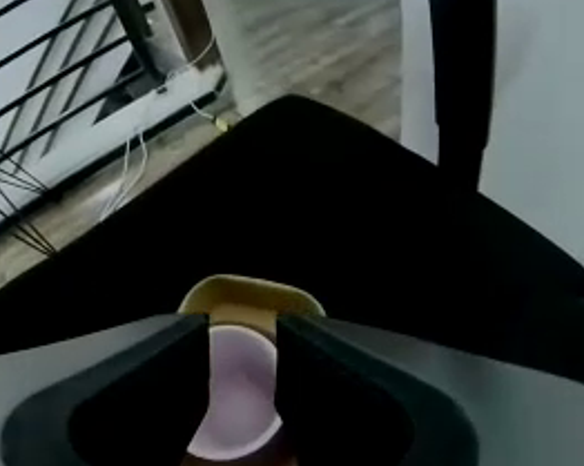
Query: Give the 3D distance separating the spot at pixel (244, 114) and the spot at pixel (273, 12). [m]
Result: roughly 1.29 meters
Query: How much distance separates the camera from the spot at pixel (174, 105) (m)?
Result: roughly 1.41 meters
Query: Find the distance between the spot at pixel (174, 105) and the spot at pixel (30, 230). [m]
Result: roughly 0.86 meters
